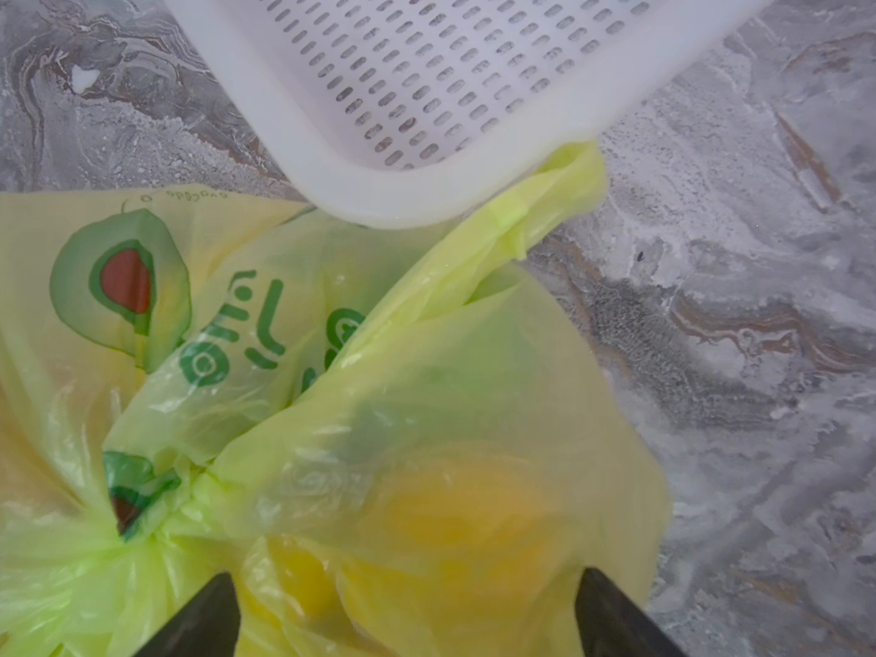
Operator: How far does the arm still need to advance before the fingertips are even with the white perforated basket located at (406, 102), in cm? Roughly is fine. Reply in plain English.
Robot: Projected onto the approach axis, the distance from the fingertips to the white perforated basket located at (406, 102) comes to 19 cm.
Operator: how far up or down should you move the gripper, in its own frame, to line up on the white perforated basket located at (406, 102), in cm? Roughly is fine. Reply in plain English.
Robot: The gripper's vertical error to the white perforated basket located at (406, 102), expressed in its own frame, is 10 cm up.
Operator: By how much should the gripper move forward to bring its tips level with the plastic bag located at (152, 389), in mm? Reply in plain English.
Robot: The along-axis distance from the fingertips to the plastic bag located at (152, 389) works out to 30 mm.
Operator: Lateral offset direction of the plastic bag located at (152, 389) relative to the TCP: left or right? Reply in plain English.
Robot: To center on the plastic bag located at (152, 389), the arm must translate left.
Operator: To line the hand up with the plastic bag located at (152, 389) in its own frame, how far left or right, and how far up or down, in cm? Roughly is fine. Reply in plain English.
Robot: The alignment correction needed for the plastic bag located at (152, 389) in the gripper's own frame is 6 cm left and 3 cm up.
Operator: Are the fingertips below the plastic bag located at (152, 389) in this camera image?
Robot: Yes.
